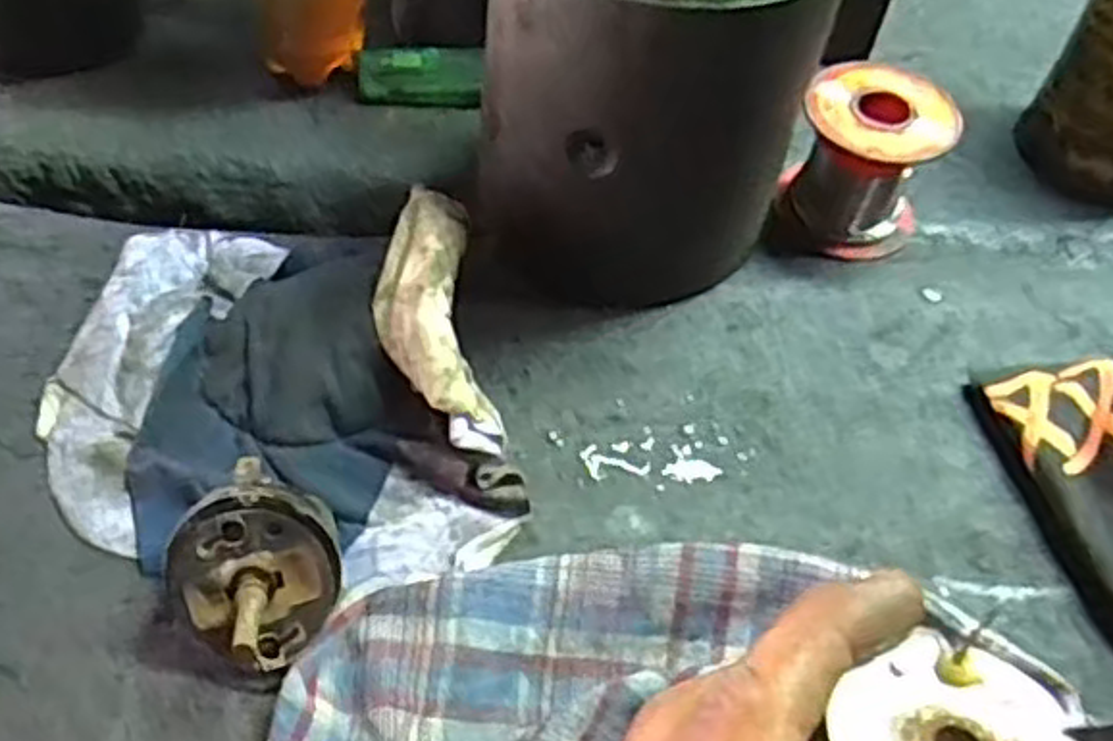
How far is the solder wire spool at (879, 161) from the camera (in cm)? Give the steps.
Edges: (895, 66), (839, 260)
Physical size ≈ 7.6 cm
Size in the image = √((895 - 839)² + (260 - 66)²) = 202 px
Focal length ≈ 1080 px
Distance from the camera = focal length · physical size / size in the image = 1080 · 7.6 / 202 = 40.6 cm
